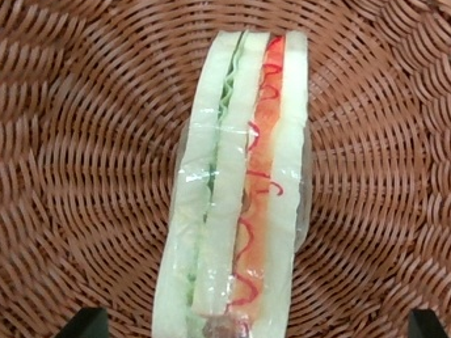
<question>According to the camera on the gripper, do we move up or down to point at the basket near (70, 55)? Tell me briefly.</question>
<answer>Up, in the image.</answer>
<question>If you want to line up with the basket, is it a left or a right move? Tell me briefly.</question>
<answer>Should be left.</answer>
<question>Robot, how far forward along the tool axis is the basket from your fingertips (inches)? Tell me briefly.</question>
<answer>5.1in along the approach axis.</answer>
